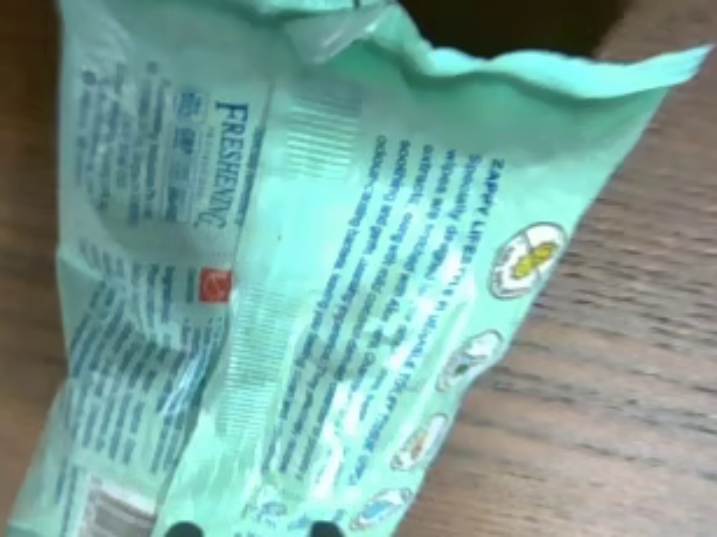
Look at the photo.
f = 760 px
Guess how far the surface at (444, 367) is from the lens.
[1] 10 in [2] 4 in [3] 14 in [4] 6 in
2

Can you tell how far the surface at (617, 337) is from the camera?
[1] 10 in [2] 6 in
2

Of the surface at (279, 407) and the surface at (580, 435), which is a longer way from the camera?
[1] the surface at (580, 435) [2] the surface at (279, 407)
1

Need depth of the surface at (486, 435) from the camera.
[1] 3 in [2] 6 in
2

How far from the camera would you say the surface at (164, 141) is?
[1] 1 in [2] 4 in [3] 2 in [4] 3 in
2

Estimate the distance between the camera and the surface at (381, 493).
[1] 5 in [2] 9 in [3] 2 in
1

